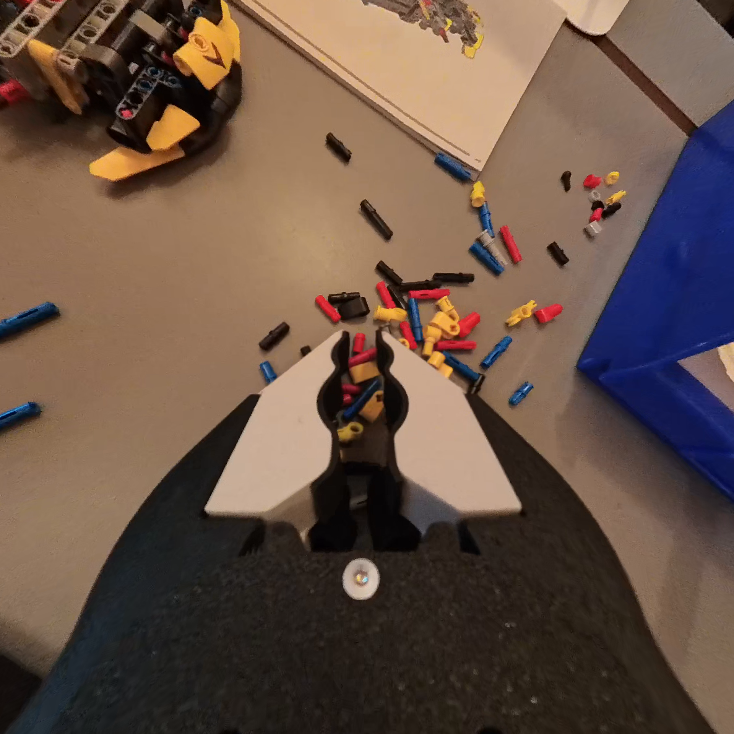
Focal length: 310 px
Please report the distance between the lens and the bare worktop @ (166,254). about 141 mm
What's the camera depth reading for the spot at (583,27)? about 248 mm
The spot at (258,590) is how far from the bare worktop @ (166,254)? about 147 mm
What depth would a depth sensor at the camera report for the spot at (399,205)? about 178 mm
